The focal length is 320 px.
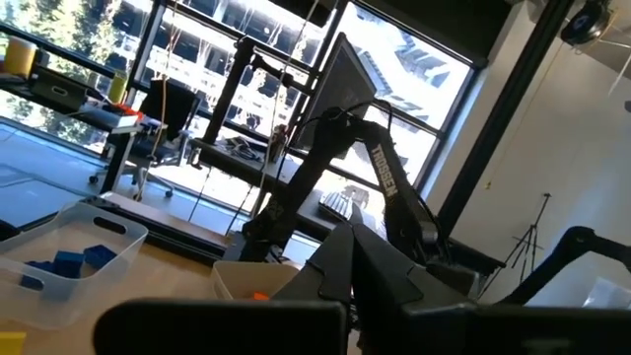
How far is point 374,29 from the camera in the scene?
332.7 cm

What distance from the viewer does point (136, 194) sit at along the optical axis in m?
2.90

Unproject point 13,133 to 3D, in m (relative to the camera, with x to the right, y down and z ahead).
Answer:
(-2.963, -0.455, 3.061)

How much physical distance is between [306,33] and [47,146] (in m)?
2.85

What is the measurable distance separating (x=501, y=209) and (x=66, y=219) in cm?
360.5

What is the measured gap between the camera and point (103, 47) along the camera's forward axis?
3.08m

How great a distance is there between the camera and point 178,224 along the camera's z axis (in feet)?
2.59

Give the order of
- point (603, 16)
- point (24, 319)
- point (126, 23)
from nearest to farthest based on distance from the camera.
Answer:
1. point (24, 319)
2. point (603, 16)
3. point (126, 23)

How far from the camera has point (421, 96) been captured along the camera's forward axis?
3516mm

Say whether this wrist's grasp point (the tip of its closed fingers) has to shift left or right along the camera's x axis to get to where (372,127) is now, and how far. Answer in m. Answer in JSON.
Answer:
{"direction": "right", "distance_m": 0.088}

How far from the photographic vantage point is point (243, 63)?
1.15 meters

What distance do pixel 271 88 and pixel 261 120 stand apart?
0.35 meters

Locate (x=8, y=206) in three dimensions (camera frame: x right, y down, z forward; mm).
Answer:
(-1985, 167, 2018)

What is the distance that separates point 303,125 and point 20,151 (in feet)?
10.35

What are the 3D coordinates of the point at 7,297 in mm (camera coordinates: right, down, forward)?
(-384, 144, 390)

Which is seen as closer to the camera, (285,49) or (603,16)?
(603,16)

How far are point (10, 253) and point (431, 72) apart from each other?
12.027 ft

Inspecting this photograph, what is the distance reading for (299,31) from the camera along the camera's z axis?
3.33 metres

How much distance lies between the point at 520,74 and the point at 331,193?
39.07 inches

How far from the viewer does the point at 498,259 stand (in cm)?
338.8

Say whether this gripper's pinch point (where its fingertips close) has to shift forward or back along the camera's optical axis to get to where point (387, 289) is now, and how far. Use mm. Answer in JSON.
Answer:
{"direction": "back", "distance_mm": 48}

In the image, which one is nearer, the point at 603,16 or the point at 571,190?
the point at 603,16

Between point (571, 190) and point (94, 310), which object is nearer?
point (94, 310)

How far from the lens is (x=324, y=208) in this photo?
1307 mm

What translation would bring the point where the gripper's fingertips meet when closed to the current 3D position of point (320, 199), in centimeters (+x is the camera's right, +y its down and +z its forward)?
(0.0, 6.3, 125.6)

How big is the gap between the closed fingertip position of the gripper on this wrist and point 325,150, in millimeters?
524

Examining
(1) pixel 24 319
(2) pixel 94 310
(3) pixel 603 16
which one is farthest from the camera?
(3) pixel 603 16
